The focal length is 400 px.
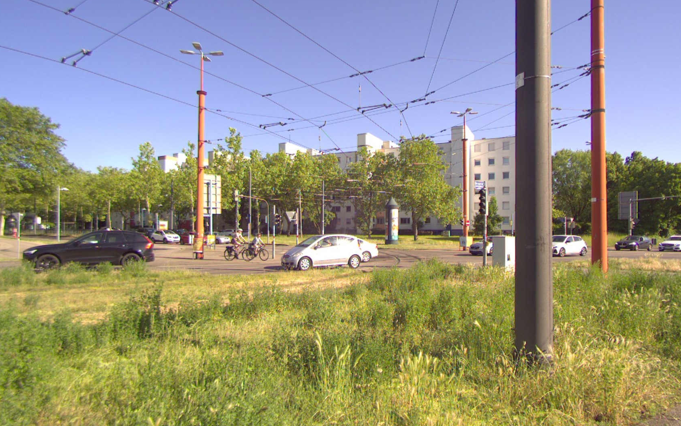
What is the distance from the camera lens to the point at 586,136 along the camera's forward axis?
507 inches

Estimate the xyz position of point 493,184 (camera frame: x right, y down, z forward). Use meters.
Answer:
(29.84, -5.27, 77.32)

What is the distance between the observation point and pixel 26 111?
58783mm

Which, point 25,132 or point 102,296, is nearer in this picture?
point 102,296

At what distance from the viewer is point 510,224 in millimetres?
3647

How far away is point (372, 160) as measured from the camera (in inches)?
2376

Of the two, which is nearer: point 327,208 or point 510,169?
point 510,169

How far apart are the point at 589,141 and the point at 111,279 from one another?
15.4m

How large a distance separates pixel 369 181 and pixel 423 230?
2239 centimetres

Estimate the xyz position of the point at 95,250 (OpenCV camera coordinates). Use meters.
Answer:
(-10.04, 1.50, 16.40)

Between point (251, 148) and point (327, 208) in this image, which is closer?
point (251, 148)

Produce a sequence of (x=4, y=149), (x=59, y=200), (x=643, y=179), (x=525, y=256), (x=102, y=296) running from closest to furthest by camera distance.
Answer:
(x=525, y=256) → (x=102, y=296) → (x=4, y=149) → (x=643, y=179) → (x=59, y=200)

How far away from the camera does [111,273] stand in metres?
12.1

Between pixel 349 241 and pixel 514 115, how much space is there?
15.4m

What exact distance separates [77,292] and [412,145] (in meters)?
53.9

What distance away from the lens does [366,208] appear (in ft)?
218

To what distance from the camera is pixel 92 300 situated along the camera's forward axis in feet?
25.3

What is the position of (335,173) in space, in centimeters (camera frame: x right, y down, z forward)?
(-71, -583, 6223)

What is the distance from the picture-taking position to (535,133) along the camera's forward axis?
355 cm

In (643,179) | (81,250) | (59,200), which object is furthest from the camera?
(59,200)

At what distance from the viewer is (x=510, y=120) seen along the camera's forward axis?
11.7ft

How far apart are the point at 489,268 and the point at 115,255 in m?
14.8

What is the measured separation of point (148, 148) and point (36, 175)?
1589 centimetres
